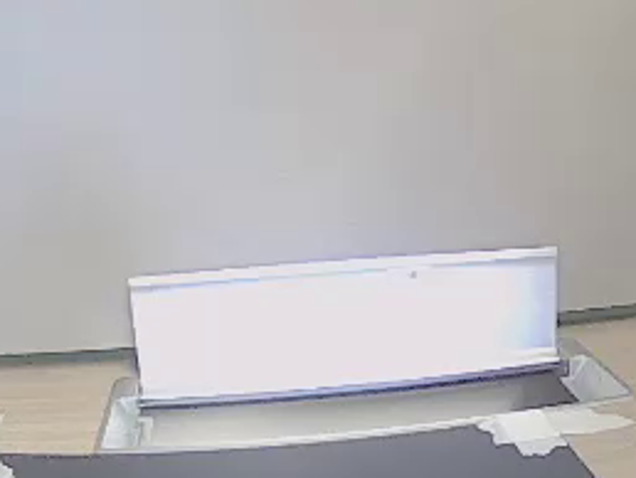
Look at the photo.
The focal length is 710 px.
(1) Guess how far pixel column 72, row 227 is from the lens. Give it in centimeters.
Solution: It's 46.9 cm away.
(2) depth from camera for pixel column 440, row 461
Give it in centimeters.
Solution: Somewhere near 36.5 cm.
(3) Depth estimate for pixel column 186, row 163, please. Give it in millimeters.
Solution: It's 467 mm away.
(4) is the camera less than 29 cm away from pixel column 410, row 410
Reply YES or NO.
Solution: NO
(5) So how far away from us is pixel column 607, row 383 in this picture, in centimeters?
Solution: Looks like 44.7 cm.
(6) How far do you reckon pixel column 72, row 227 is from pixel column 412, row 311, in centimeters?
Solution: Just about 25.4 cm.
